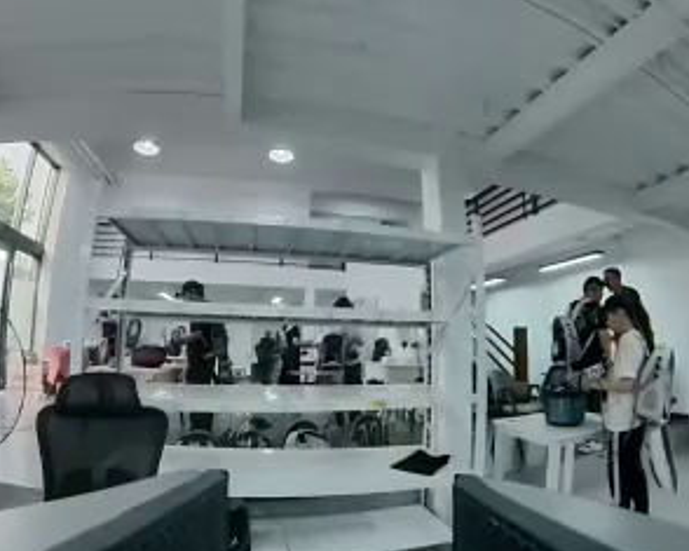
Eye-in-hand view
[INFO] farther from viewpoint pixel (631,125) vs pixel (233,406): Pixel (631,125).
[INFO] pixel (397,481)-to-pixel (462,329) depth gap: 0.68 metres.
[INFO] farther object (pixel (404,364) | pixel (558,87)): Pixel (404,364).
[INFO] depth reading for pixel (207,111): 2.12 metres.
[INFO] measured distance pixel (404,364) to pixel (462,329): 2.27 metres.
